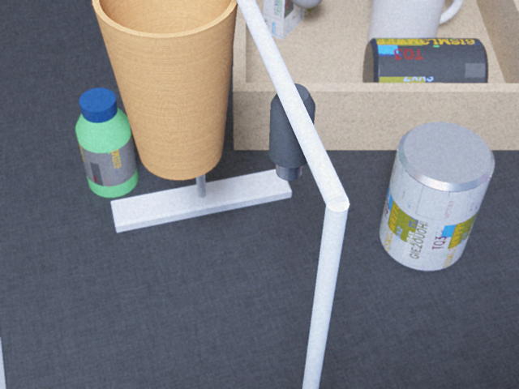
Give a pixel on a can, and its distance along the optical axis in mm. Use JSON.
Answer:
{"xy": [435, 194], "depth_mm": 544}

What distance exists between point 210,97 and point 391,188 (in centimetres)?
25.1

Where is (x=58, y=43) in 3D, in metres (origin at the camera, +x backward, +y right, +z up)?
(-0.816, -0.225, 0.169)

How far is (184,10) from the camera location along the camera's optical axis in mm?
399

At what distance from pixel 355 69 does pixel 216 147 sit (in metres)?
0.407

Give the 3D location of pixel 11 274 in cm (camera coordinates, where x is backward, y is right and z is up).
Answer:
(-61.1, -20.8, -6.7)

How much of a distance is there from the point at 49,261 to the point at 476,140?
36.5 cm

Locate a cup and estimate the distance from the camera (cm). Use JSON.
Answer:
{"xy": [173, 78], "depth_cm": 35.5}

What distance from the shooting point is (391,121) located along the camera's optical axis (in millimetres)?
684

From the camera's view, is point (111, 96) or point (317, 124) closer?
point (111, 96)

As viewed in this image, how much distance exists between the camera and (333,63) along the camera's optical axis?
795 millimetres

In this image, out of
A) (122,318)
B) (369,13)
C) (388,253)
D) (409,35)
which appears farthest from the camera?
(369,13)

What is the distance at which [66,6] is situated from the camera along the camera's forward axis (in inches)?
33.98

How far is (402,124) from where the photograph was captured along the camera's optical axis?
688 millimetres

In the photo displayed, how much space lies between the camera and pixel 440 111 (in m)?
0.676

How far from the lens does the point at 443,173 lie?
544mm

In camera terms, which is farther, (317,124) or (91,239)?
(317,124)

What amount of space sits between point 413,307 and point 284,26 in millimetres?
365

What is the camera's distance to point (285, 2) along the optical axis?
0.784 m
